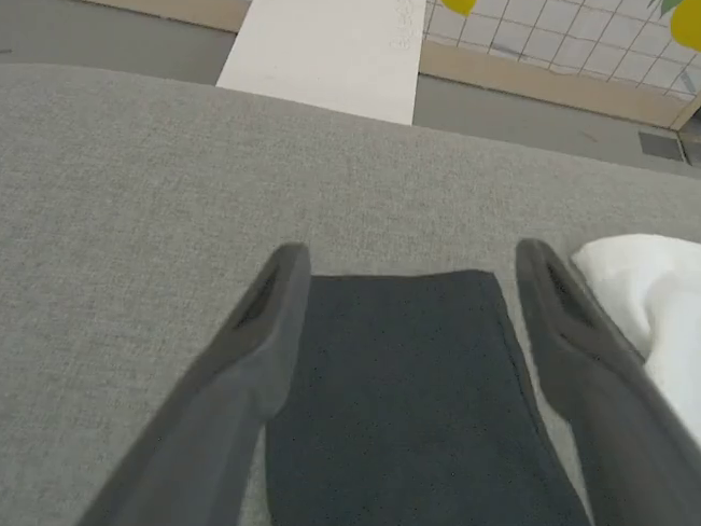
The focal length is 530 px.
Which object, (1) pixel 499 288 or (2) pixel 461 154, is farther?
(2) pixel 461 154

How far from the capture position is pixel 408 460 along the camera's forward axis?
20.8 centimetres

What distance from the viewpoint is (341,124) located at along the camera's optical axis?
12.13 inches

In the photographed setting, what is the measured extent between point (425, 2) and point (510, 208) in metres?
0.554

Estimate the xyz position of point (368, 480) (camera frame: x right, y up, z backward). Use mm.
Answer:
(7, -80, -203)

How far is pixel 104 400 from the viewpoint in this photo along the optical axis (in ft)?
0.695

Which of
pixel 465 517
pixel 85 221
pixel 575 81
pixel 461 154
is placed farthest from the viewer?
pixel 575 81

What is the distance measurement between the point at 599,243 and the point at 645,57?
0.639 meters

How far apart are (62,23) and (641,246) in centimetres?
88.0

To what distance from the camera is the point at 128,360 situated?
0.721 feet

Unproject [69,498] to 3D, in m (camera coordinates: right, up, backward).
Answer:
(-0.097, -0.081, -0.194)

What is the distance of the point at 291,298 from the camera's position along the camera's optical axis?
10.3cm

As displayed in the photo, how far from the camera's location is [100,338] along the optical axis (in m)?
0.223

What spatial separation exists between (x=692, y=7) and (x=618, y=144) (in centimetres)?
22.8

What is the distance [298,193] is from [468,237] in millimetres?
90

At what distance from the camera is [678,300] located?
0.250m

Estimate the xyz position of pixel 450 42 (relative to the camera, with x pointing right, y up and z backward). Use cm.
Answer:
(15.1, 33.7, -77.2)

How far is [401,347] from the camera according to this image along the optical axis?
230 millimetres

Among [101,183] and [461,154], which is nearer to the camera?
[101,183]

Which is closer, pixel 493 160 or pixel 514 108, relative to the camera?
pixel 493 160

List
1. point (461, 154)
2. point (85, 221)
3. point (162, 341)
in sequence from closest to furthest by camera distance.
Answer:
point (162, 341) → point (85, 221) → point (461, 154)

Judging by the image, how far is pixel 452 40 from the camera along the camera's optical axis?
0.768 meters

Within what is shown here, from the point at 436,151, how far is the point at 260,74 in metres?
0.371
